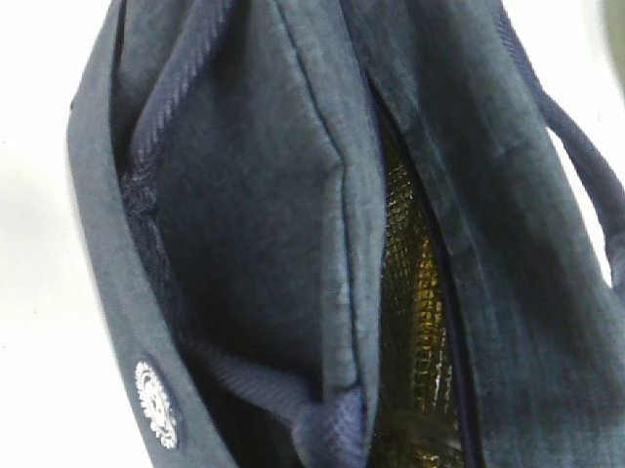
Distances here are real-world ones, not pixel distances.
Q: Could you work out the distance between the point at x=53, y=250 and the point at x=26, y=381? Tell me briefly.
A: Around 6.5 centimetres.
Q: When you look at this photo, can you tell me which of the two, the point at x=26, y=381 or the point at x=620, y=128, is positioned farther away from the camera that took it? Tell me briefly.
A: The point at x=620, y=128 is more distant.
Q: From the point at x=34, y=402, how far is the point at x=24, y=409? Tell me briefly.
A: The distance is about 0.5 centimetres.
